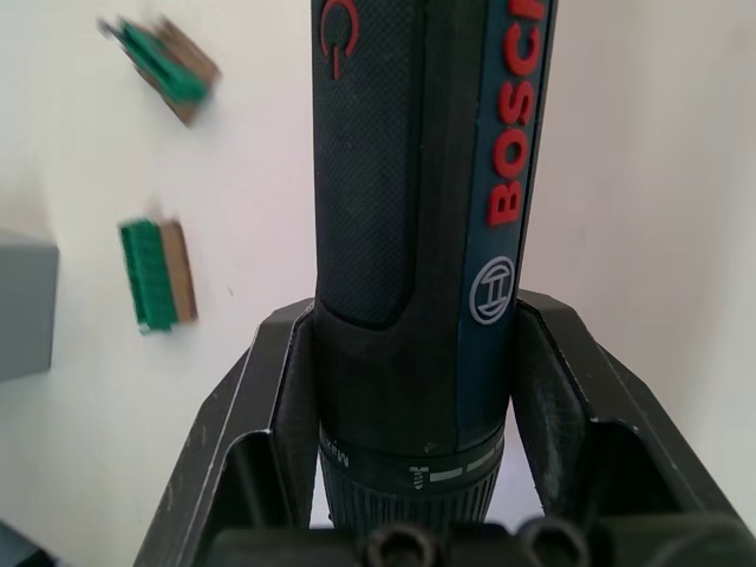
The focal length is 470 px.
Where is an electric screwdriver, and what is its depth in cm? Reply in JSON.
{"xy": [429, 88], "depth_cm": 6.1}
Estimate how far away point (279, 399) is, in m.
0.066
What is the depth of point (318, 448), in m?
0.086
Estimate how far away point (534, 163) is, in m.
0.071
